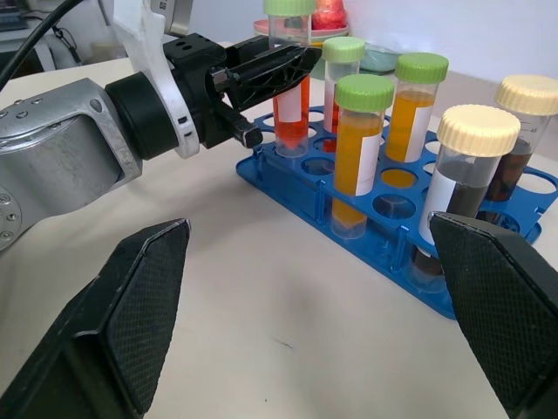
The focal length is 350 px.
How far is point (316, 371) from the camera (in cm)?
18.3
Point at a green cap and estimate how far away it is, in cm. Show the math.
Pixel: (417, 67)
Opposite edges: (396, 68), (447, 68)
Apparent span = 447 - 396 = 51 px
Real span ≈ 3.6 cm
Distance = focal length · real span / apparent span = 350 · 3.6 / 51 = 24.7 cm
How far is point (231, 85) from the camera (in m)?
0.203
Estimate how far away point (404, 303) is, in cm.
21.8
